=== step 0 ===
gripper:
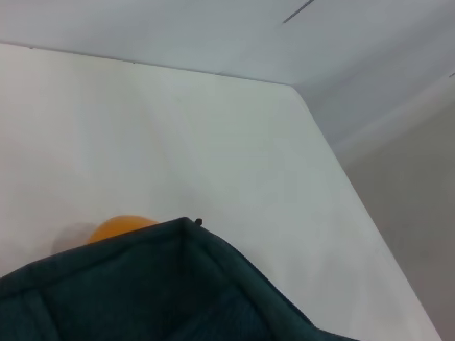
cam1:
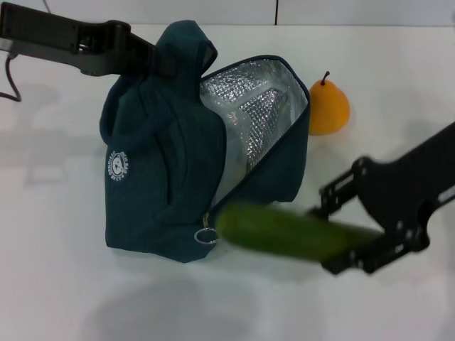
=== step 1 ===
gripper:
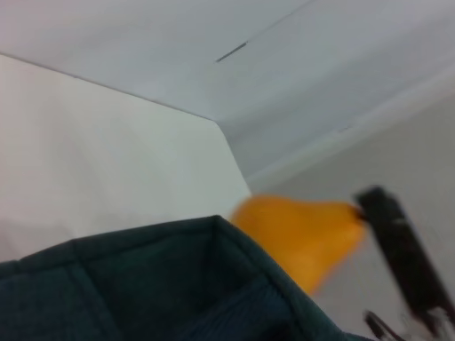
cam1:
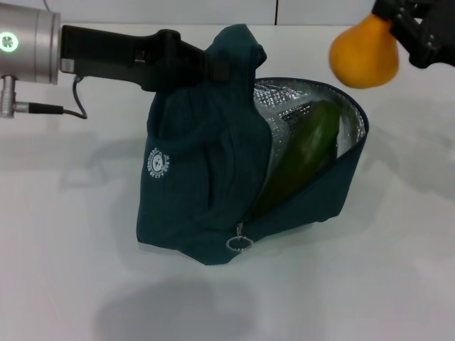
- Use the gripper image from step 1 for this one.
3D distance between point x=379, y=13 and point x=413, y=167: 0.890 m
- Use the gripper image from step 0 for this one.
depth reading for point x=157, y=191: 0.566 m
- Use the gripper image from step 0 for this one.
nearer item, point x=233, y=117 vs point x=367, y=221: Point x=233, y=117
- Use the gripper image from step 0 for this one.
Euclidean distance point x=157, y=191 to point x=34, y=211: 0.142 m
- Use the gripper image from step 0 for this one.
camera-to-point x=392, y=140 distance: 1.638 m
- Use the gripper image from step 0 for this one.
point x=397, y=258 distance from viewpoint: 1.683 m
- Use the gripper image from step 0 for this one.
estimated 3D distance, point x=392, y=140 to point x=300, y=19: 0.973 m
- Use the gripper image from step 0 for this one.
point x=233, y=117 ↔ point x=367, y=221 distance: 0.271 m
